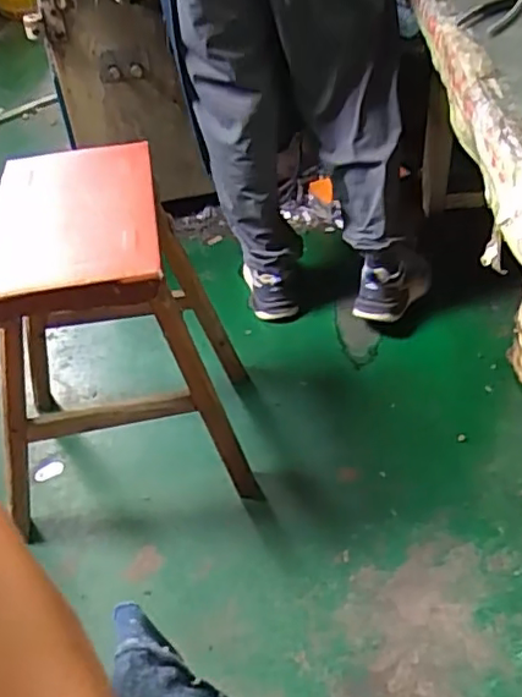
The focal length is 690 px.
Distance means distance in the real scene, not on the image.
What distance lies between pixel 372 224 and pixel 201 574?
0.755m

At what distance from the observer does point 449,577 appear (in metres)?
1.069

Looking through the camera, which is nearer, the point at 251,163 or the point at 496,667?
the point at 496,667

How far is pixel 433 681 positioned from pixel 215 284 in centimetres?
103.6

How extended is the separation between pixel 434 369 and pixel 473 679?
0.596m

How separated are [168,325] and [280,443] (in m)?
0.456

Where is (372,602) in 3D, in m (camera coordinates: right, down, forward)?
(0.165, 0.374, 1.039)

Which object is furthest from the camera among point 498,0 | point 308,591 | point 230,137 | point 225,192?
point 225,192

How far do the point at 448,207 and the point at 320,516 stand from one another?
0.957 m

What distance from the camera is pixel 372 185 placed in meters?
1.355

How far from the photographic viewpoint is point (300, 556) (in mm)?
1112

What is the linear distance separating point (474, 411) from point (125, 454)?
658 millimetres

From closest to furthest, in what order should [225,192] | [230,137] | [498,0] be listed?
[498,0] → [230,137] → [225,192]

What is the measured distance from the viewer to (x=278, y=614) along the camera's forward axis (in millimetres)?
1047

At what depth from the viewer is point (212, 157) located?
1403mm

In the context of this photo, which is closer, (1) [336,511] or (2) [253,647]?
(2) [253,647]

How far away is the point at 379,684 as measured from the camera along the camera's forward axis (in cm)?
96.0

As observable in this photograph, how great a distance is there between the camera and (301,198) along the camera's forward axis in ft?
6.155

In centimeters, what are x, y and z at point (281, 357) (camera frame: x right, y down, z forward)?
(4.5, 1.9, 148.3)

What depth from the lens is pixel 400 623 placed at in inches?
40.06

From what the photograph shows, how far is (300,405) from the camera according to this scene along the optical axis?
1.367 metres

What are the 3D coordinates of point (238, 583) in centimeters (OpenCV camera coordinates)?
(-3.3, 36.2, 108.6)

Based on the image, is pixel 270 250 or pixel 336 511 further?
pixel 270 250
